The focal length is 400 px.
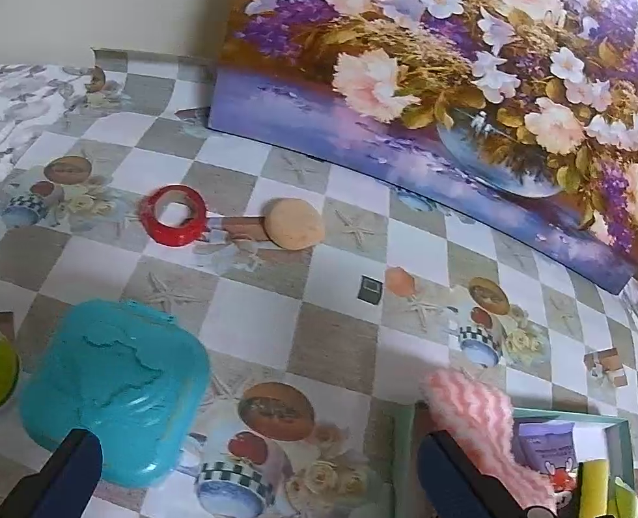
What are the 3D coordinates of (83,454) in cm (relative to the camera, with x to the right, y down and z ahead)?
(-6.2, 5.1, 8.4)

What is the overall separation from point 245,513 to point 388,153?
357 mm

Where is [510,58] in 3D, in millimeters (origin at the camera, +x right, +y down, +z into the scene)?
(199, -208, 337)

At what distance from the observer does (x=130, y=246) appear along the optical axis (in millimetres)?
298

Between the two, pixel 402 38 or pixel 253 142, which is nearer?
pixel 402 38

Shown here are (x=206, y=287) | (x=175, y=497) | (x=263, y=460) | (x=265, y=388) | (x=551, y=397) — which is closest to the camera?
(x=175, y=497)

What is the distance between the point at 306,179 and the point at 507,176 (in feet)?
0.737

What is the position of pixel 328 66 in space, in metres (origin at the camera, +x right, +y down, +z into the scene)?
(0.015, -0.191, 0.365)

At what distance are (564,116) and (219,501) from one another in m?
0.479

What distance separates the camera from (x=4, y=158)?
32.0cm

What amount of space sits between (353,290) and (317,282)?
0.031 meters

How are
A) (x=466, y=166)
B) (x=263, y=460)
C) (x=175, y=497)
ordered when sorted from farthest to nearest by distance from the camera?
1. (x=466, y=166)
2. (x=263, y=460)
3. (x=175, y=497)

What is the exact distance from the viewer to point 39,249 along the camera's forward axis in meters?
0.272

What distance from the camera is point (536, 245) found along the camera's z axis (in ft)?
1.472

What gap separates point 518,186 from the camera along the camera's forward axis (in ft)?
1.353

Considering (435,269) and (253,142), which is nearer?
(435,269)

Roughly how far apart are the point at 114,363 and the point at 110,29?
0.485 meters

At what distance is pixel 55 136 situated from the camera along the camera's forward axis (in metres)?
0.355

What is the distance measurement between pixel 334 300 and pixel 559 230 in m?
0.320

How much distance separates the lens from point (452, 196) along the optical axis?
0.430 metres

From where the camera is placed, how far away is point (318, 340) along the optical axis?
296 mm

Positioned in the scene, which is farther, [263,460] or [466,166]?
[466,166]

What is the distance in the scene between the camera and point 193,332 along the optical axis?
0.271 m
